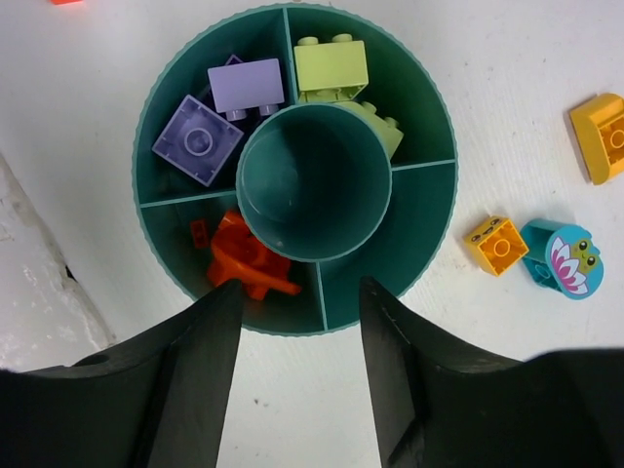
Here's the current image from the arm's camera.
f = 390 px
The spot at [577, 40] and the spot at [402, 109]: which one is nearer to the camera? the spot at [402, 109]
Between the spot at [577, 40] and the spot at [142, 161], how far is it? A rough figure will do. 32 cm
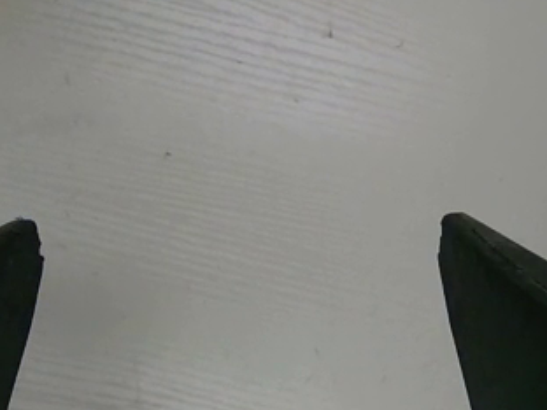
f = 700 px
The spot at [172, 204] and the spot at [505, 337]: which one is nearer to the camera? the spot at [505, 337]
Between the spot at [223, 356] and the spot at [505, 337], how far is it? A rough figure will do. 24 cm
